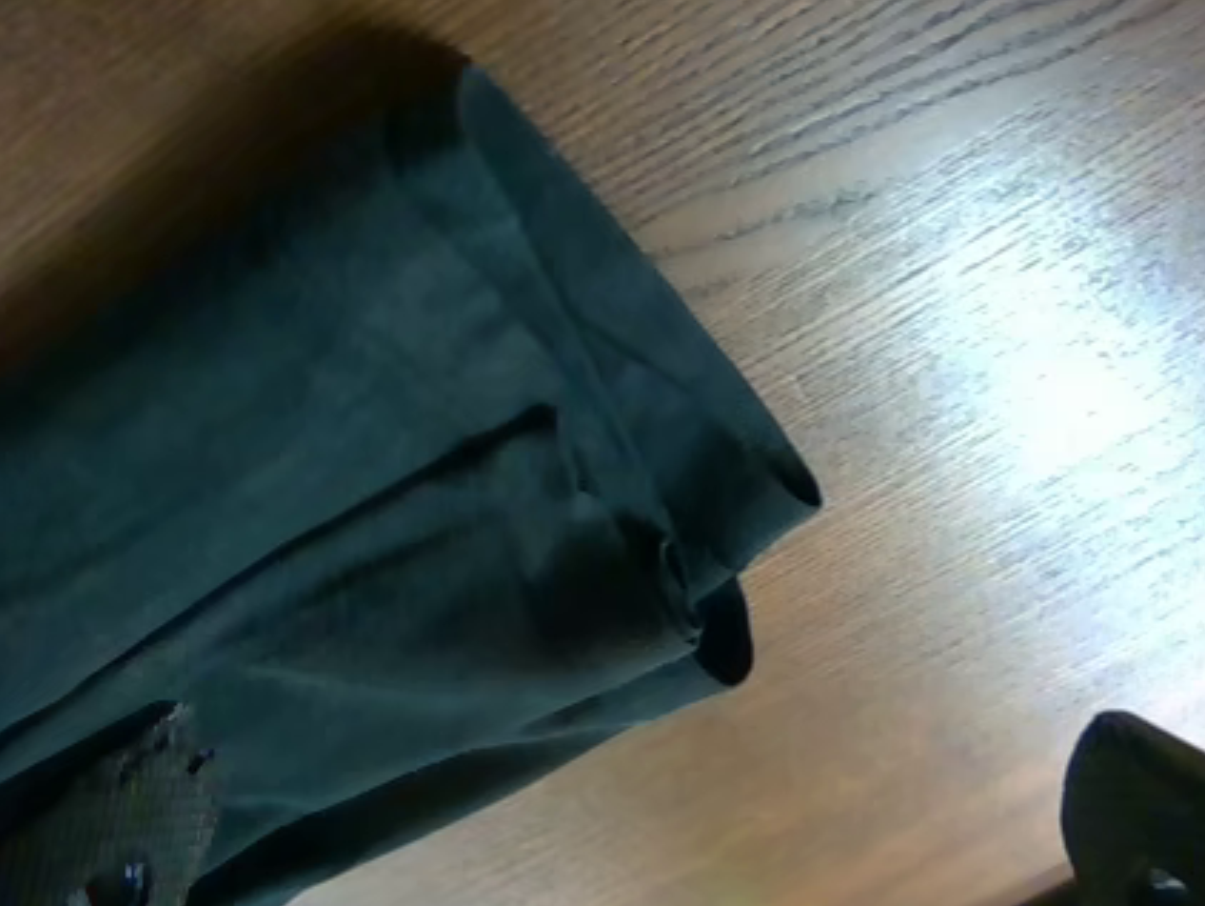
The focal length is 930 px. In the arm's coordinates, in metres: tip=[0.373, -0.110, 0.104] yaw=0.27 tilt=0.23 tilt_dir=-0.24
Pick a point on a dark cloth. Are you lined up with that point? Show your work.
Dark cloth: at (369, 504)
Going straight down, the gripper lands at: (536, 334)
Gap right in the picture ≈ -0.036 m
Gap up in the picture ≈ -0.038 m
Picture right, in the arm's axes = (cos(yaw), sin(yaw)) = (cos(0.27), sin(0.27)) = (0.964, 0.267)
Picture up, in the arm's axes = (-sin(yaw), cos(yaw)) = (-0.267, 0.964)
Move = gap right × picture right + gap up × picture up = -0.036 × (0.964, 0.267) + (-0.038) × (-0.267, 0.964) = (-0.025, -0.046) m
Goal = tip + move = (0.373, -0.110) + (-0.025, -0.046) = (0.348, -0.156) m
Distance to move = √((-0.025)² + (-0.046)²) = 0.052 m
Lined up (within 0.02 m)? 0.052 ≥ 0.02, so no
